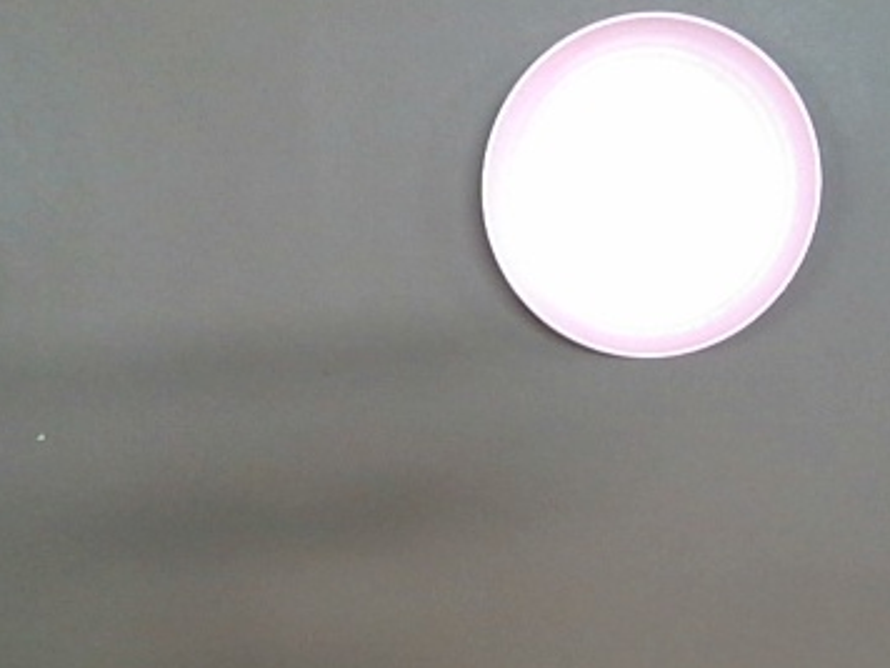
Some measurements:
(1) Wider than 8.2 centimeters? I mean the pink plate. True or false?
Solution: True
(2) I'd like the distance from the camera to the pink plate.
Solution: The camera is separated from the pink plate by 57.2 centimeters.
